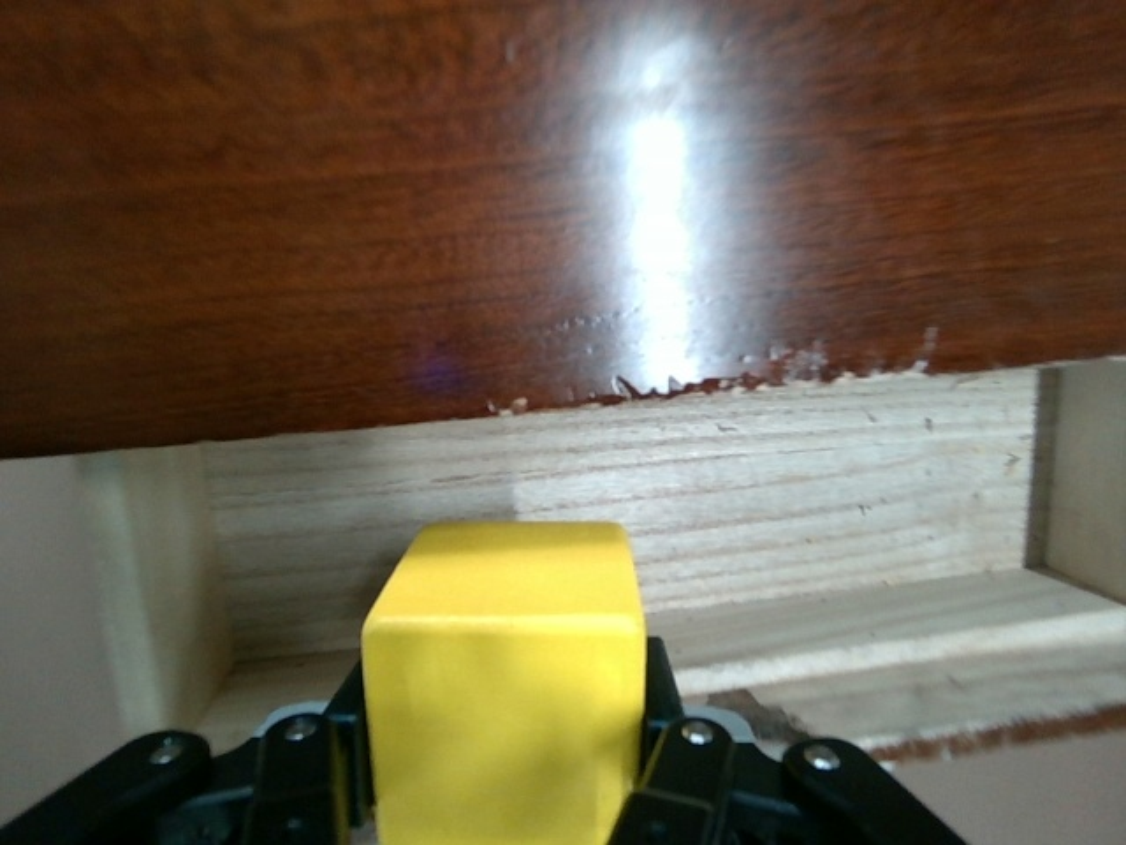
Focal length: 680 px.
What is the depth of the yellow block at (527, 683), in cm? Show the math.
Real size ≈ 4.9 cm
Opposite edges: (365, 683), (643, 683)
Apparent size = 643 - 365 = 278 px
Depth = focal length * real size / apparent size = 680 * 4.9 / 278 = 12.0 cm
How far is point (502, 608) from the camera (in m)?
0.12
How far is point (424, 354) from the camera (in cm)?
13.4
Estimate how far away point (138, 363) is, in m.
0.13
